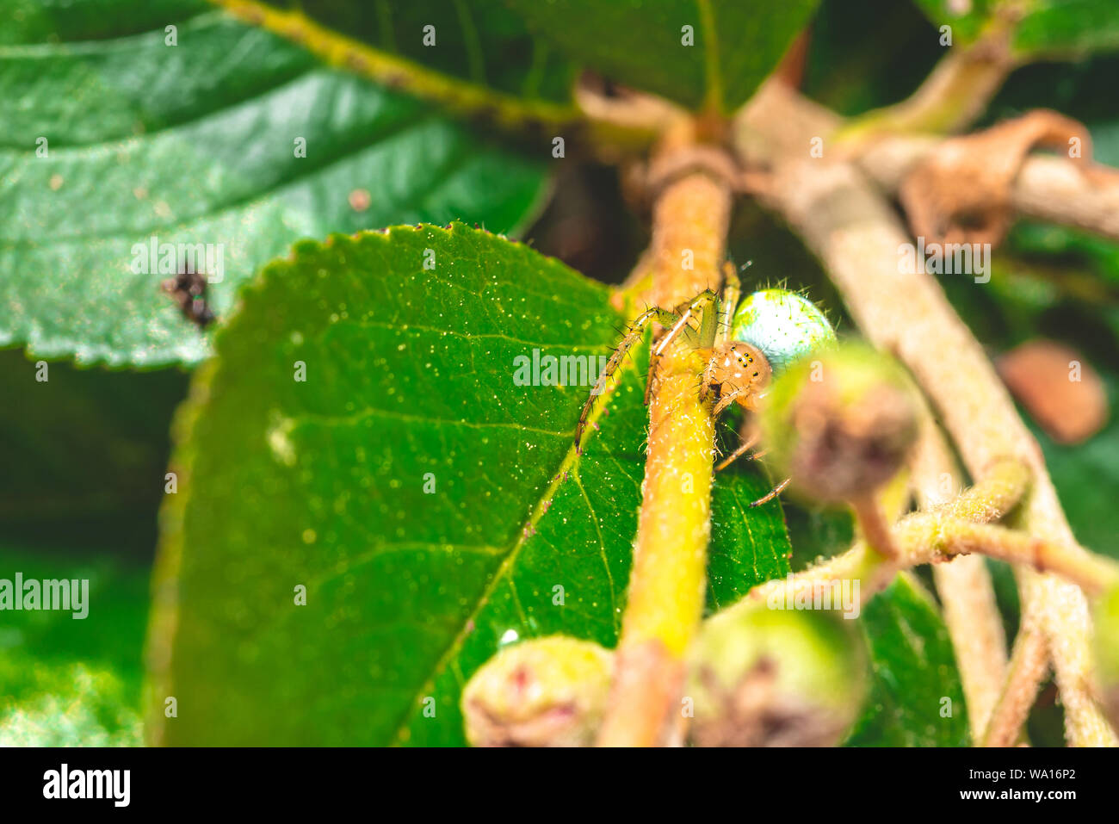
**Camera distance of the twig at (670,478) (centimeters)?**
approximately 5.5 centimeters

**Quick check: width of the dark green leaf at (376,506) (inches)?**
approximately 0.9 inches

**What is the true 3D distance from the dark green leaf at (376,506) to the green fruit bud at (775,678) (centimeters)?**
approximately 1.6 centimeters

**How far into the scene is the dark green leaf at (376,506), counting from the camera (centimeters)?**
approximately 5.3 centimeters

